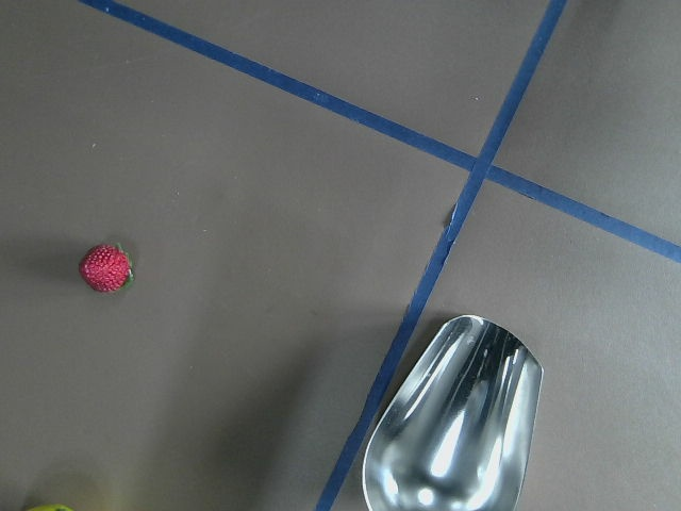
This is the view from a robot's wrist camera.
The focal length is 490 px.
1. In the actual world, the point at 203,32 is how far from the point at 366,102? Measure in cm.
Approx. 12.5 centimetres.
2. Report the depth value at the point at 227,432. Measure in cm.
Approx. 34.6 centimetres.
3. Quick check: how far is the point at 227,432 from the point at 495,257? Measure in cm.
Approx. 22.2 centimetres.
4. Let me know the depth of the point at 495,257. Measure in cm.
Approx. 33.1 centimetres.
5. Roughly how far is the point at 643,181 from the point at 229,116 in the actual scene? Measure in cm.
Approx. 28.2 centimetres.
